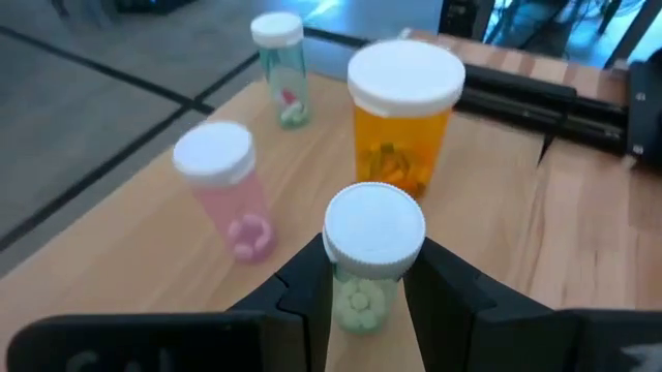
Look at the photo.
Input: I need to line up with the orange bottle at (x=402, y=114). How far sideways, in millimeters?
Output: 15 millimeters right
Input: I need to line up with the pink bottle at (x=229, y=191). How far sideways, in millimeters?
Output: 46 millimeters left
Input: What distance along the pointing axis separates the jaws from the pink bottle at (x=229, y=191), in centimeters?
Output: 1.1 centimeters
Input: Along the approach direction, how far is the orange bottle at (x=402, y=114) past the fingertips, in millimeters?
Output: 29 millimeters
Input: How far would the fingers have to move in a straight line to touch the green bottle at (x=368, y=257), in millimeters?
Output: 27 millimeters
